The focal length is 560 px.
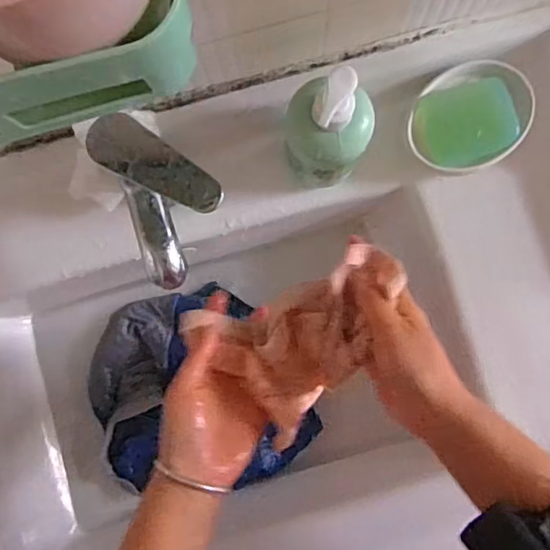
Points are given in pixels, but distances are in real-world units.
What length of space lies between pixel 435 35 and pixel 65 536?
2.032ft

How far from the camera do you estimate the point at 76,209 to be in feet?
1.725

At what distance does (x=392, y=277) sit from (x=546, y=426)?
0.237 meters

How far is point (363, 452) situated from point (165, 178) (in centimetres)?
39.5

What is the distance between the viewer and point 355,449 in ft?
2.045

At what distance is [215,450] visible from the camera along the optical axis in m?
0.432

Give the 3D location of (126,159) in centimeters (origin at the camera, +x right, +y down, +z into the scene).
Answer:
(-10.4, -8.1, 38.7)

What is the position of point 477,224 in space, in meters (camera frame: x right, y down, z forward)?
(0.195, -0.049, 0.533)

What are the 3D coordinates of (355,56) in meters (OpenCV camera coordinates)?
(0.075, -0.203, 0.513)

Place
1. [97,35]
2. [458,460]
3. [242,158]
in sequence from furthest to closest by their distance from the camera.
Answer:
[242,158] > [458,460] > [97,35]

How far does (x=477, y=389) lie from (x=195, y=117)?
372mm

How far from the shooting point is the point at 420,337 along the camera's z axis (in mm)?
403

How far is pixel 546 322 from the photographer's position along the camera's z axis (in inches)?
21.00

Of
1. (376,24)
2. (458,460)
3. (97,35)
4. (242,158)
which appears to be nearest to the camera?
(97,35)

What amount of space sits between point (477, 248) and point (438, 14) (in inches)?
8.52

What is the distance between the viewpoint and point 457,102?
1.668 feet

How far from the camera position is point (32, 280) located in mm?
559

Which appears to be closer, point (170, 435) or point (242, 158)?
point (170, 435)

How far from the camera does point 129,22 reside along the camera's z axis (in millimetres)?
180

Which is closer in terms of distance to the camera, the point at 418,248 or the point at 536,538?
the point at 536,538

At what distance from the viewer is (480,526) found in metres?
0.344

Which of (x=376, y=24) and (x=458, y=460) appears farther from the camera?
(x=376, y=24)

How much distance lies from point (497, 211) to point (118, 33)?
0.439 m
